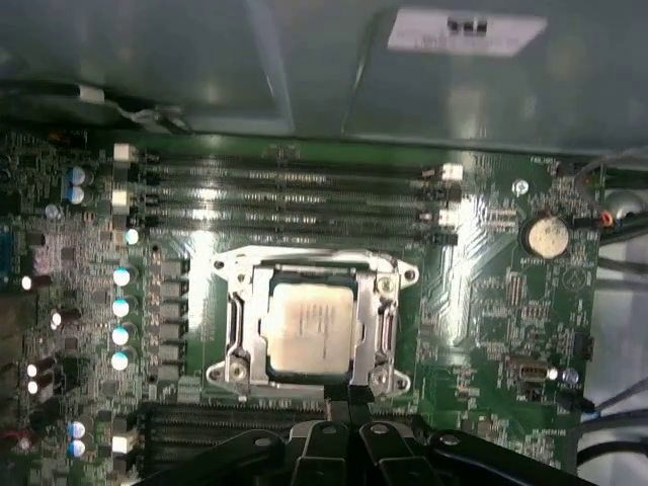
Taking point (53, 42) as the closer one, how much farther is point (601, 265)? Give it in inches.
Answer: 4.4 inches
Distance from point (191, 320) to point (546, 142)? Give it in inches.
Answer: 7.4 inches
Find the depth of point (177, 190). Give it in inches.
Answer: 7.7 inches
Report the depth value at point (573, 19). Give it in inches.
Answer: 3.0 inches
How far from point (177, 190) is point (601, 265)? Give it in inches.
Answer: 9.0 inches
